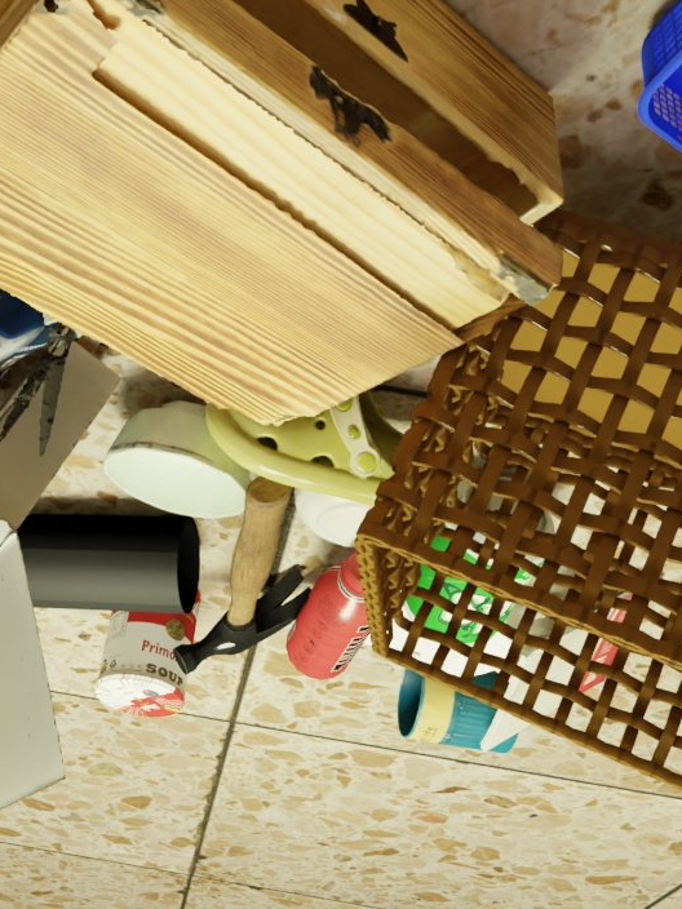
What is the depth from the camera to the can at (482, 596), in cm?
95.8
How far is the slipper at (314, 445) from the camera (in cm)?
85.4
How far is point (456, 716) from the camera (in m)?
1.175
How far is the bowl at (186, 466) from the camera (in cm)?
92.0
